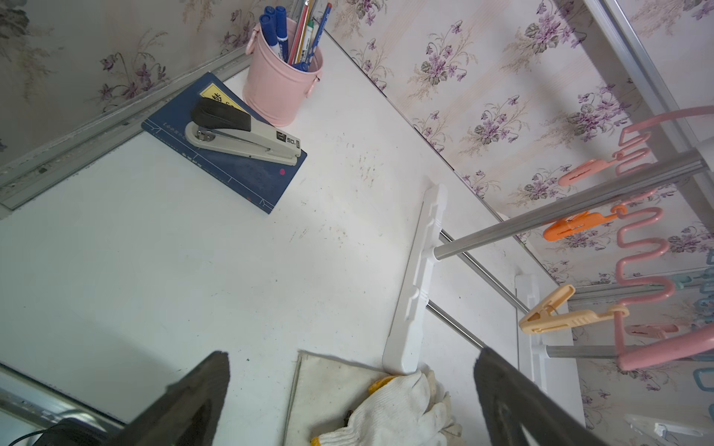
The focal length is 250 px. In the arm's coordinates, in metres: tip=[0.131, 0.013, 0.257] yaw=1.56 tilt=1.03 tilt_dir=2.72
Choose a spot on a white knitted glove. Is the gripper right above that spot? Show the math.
White knitted glove: at (390, 420)
Where the gripper would land: (233, 350)
Gap right in the picture ≈ 0.195 m
Gap up in the picture ≈ -0.078 m
Picture right, in the arm's axes = (cos(yaw), sin(yaw)) = (cos(1.56), sin(1.56)) = (0.011, 1.000)
Picture up, in the arm's axes = (-sin(yaw), cos(yaw)) = (-1.000, 0.011)
Move = gap right * picture right + gap up * picture up = 0.195 * (0.011, 1.000) + (-0.078) * (-1.000, 0.011) = (0.080, 0.194) m
Goal = tip + move = (0.131, 0.013) + (0.080, 0.194) = (0.211, 0.207) m
Distance to move = sqrt(0.080^2 + 0.194^2) = 0.210 m
Lined up (within 0.02 m)? 0.210 >= 0.02, so no
